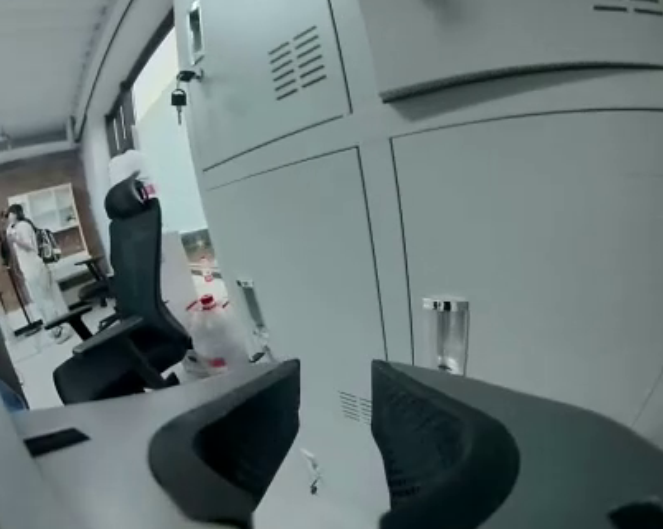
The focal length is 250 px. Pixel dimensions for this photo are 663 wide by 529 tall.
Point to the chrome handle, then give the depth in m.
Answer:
(444, 332), 0.228 m

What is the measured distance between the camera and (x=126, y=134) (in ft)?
6.889

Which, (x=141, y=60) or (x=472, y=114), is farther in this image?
(x=141, y=60)

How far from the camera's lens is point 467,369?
0.227 metres

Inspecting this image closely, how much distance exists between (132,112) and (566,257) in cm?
338.8

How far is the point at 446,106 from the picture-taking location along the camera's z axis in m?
0.159

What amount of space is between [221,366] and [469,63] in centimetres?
133.5

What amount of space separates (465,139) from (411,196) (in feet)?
0.210

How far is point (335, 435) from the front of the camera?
0.412 m

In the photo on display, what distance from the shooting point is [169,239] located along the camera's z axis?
1201 millimetres

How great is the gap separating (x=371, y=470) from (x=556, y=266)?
0.469m

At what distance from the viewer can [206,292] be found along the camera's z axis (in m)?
1.592

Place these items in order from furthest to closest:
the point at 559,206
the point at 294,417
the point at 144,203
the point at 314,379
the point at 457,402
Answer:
the point at 144,203
the point at 314,379
the point at 559,206
the point at 294,417
the point at 457,402

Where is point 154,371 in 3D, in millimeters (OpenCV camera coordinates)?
(-618, 385, 740)

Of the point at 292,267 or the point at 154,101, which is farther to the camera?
the point at 154,101

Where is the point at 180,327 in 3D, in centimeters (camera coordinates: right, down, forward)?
(-61.7, 26.5, 92.7)

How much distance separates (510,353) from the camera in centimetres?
19.7

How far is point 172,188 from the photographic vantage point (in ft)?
6.259
